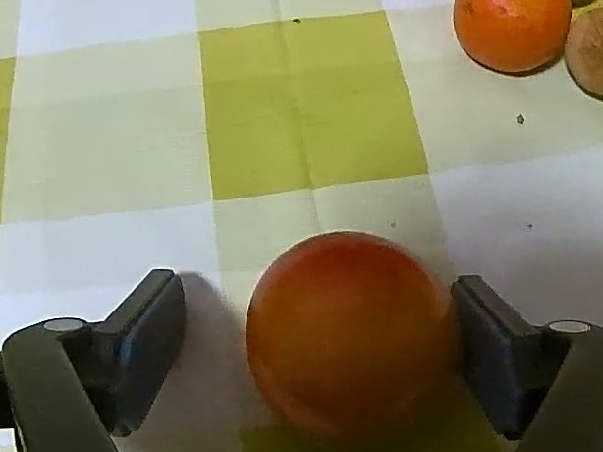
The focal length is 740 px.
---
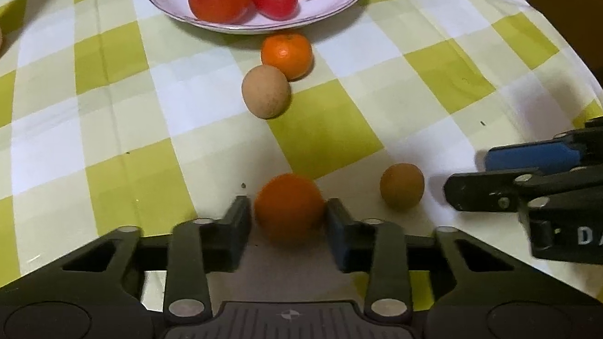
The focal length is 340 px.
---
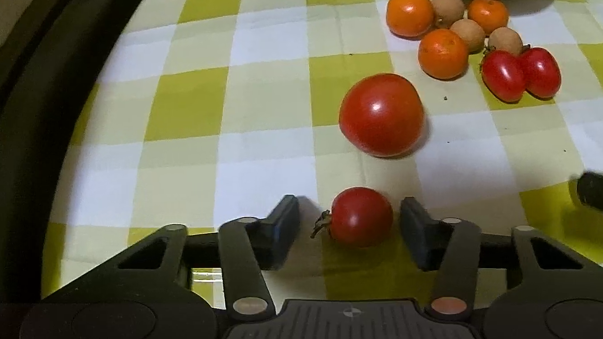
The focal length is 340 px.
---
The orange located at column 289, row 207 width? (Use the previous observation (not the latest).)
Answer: 3.0 cm.
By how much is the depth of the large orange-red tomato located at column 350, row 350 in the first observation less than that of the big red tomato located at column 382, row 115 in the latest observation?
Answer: 3.6 cm.
